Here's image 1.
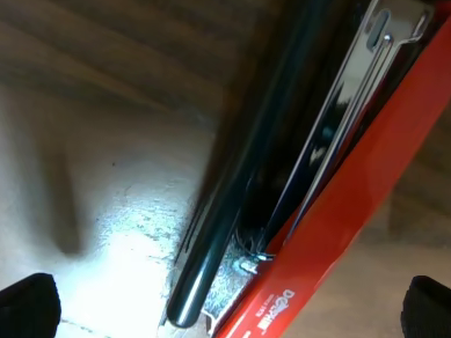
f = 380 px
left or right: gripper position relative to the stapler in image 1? left
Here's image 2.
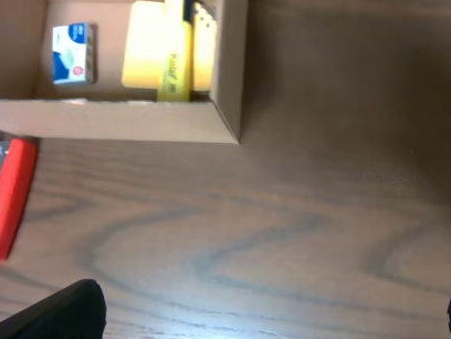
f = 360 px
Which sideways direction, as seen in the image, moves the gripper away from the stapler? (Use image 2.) right
